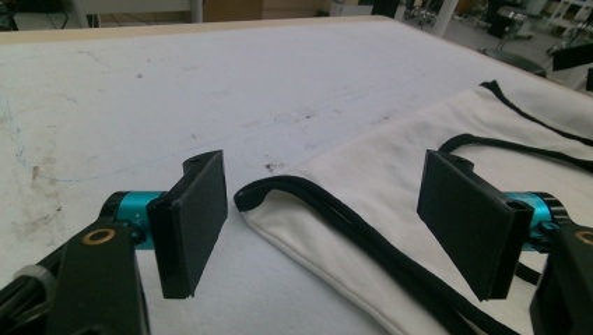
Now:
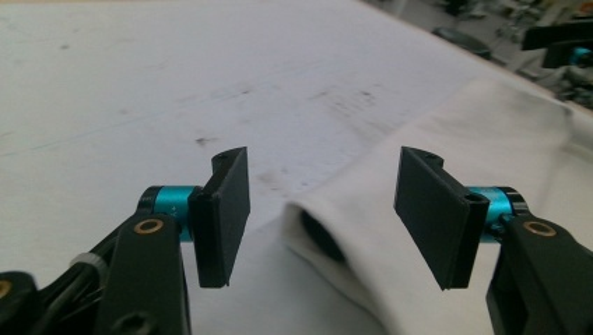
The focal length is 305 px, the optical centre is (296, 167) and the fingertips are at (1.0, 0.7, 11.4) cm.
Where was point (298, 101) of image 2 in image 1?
[361, 125]
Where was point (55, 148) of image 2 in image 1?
[133, 172]
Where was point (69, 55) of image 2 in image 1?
[143, 83]
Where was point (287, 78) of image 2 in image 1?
[347, 103]
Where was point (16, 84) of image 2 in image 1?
[99, 111]
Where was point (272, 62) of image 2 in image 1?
[330, 86]
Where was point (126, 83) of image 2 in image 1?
[194, 108]
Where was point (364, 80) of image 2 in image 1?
[424, 103]
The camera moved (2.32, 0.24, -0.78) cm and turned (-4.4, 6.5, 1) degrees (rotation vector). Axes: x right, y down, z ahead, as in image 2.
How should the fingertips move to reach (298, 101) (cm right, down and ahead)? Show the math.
Same point in image 1: (361, 125)
Lens distortion: small
Corrected for the turn = (361, 125) rotated by (4.4, -6.5, -1) degrees = (325, 101)
Shift in x = 325 - 298 = 27 px
Pixels from centre = 325 - 296 = 29 px
Depth = (focal length * move right - pixels from centre * move ahead) / shift = (305 * 2.32 - 29 * (-0.78)) / 27 = (707.6 - (-22.62)) / 27 = 730.22 / 27 = 27.0 cm
Right of the camera = (x - centre x) * depth / focal length = (298 - 296) * 27.0 / 305 = 0.2 cm
Down from the camera = (y - centre y) * depth / focal length = (101 - 167) * 27.0 / 305 = -5.8 cm
Offset = (right, down, depth) - fingertips = (0.2, -5.8, 27.0) - (1.0, 0.7, 11.4) = (-0.8, -6.5, 15.6) cm
If I closed now, would that point be between the fingertips? no
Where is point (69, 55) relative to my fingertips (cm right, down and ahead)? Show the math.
Same point in image 1: (143, 83)
Lens distortion: small, but the point shifts too little to triangulate reliably
Estimated depth ~ 23.8 cm
Right of the camera ~ -18.0 cm
Down from the camera ~ -8.9 cm
Offset = (right, down, depth) - fingertips = (-18.0, -8.9, 23.8) - (1.0, 0.7, 11.4) = (-19.0, -9.6, 12.4) cm
If I closed now, would that point be between the fingertips? no
